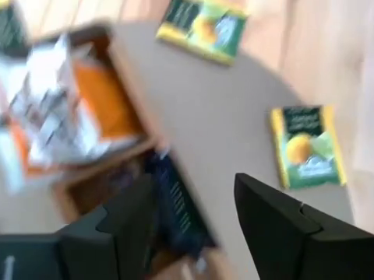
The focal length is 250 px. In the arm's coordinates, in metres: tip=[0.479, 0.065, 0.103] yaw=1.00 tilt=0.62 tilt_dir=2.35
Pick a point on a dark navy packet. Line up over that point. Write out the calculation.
Dark navy packet: pixel (176, 204)
Where the gripper would land: (182, 190)
Error right in the picture ≈ -0.004 m
Error up in the picture ≈ -0.007 m
Picture right, in the arm's axes = (cos(yaw), sin(yaw)) = (cos(1.00), sin(1.00)) = (0.540, 0.841)
Picture up, in the arm's axes = (-sin(yaw), cos(yaw)) = (-0.841, 0.540)
Move = error right * picture right + error up * picture up = -0.004 * (0.540, 0.841) + (-0.007) * (-0.841, 0.540) = (0.004, -0.007) m
New position = tip + move = (0.479, 0.065) + (0.004, -0.007) = (0.483, 0.058) m
Length of the move = sqrt(0.004^2 + (-0.007)^2) = 0.008 m
Lined up already (within 0.02 m)? 0.008 < 0.02, so yes
